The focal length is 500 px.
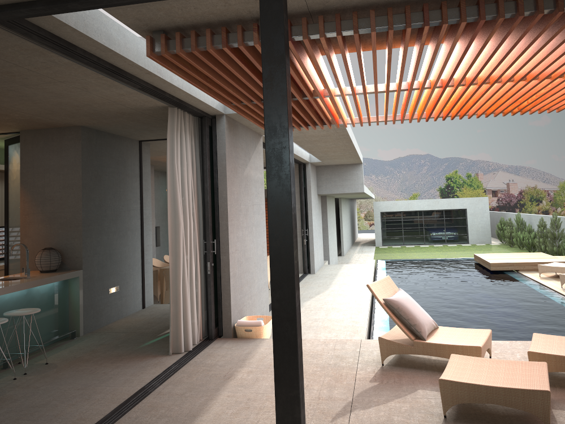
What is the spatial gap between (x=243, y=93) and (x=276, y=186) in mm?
2774

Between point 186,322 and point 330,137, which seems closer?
point 186,322

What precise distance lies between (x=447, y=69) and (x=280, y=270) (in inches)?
118

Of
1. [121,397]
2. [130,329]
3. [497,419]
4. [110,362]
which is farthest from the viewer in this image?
[130,329]

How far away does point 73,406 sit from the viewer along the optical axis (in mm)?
4529

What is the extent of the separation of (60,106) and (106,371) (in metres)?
3.03

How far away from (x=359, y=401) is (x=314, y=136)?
570cm

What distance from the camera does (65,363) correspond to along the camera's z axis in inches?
230

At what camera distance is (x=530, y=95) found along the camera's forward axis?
5414mm

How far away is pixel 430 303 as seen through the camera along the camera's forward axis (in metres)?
9.92

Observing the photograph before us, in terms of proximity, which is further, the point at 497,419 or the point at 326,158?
the point at 326,158

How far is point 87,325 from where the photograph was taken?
7229mm

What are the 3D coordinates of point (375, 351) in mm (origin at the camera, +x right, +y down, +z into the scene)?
(1054, 1579, 5844)

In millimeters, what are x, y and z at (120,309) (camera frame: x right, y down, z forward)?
(-2581, 1551, 8132)

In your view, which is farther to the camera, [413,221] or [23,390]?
[413,221]

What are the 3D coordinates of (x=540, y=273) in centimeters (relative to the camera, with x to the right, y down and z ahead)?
(640, 150, 1257)

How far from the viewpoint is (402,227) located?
31.1 metres

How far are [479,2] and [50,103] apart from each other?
4.67 meters

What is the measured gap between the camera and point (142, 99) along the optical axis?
563 centimetres

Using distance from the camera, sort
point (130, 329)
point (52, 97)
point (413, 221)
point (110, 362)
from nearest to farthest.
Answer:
point (52, 97), point (110, 362), point (130, 329), point (413, 221)

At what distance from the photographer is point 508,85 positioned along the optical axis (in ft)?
16.5

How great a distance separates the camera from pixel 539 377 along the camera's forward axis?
4024mm

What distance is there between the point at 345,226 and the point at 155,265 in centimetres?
1667
